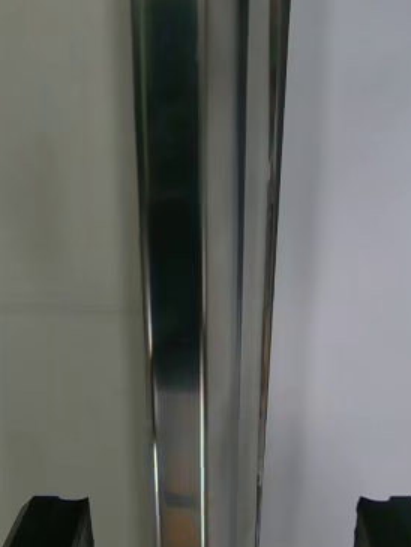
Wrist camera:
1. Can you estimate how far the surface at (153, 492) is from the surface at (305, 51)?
3.7 inches or so.
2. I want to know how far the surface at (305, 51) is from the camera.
The camera is 4.4 inches from the surface at (305, 51).
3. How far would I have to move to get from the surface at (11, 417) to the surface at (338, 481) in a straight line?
Around 3.4 inches.
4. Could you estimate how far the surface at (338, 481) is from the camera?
Roughly 6.1 inches from the viewpoint.
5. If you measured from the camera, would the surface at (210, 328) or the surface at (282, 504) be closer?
I'd say the surface at (210, 328).
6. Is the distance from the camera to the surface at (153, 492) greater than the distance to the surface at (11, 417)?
no
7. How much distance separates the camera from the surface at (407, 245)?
It's 5.0 inches away.
